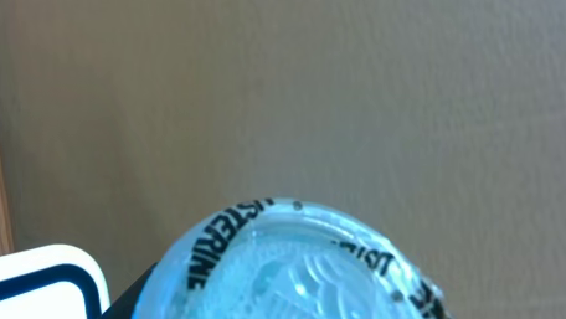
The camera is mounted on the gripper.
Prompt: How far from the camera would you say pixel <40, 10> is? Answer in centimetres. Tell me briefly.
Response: Around 23.2 cm.

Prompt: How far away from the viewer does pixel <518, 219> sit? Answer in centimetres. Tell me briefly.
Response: I'd say 20.2 cm.

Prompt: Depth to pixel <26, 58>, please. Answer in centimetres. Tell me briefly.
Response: Around 23.4 cm.

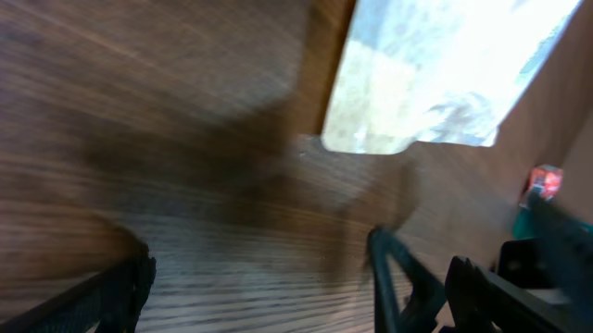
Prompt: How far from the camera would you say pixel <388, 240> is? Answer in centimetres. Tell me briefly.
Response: Around 20.7 cm.

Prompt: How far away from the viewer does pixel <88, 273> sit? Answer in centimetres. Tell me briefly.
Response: I'd say 9.4 cm.

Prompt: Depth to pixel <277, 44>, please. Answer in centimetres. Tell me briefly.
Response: Around 10.9 cm.

